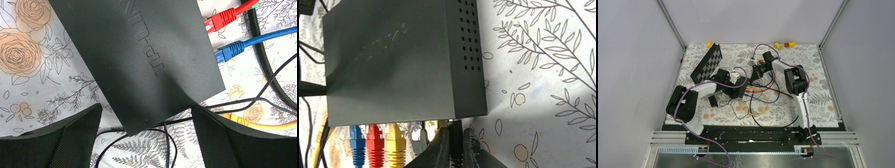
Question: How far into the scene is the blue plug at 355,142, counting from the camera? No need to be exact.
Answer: Roughly 222 millimeters from the viewpoint.

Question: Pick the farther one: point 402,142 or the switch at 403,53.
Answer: Point 402,142, it's more distant.

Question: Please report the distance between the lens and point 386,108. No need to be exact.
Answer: Looks like 171 millimeters.

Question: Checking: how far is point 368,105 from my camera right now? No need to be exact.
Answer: Estimated at 187 millimeters.

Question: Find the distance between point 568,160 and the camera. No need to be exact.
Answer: It's roughly 114 millimeters from the lens.

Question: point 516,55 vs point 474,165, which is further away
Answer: Point 516,55 is the farther one.

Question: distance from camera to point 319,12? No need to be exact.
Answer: About 328 millimeters.

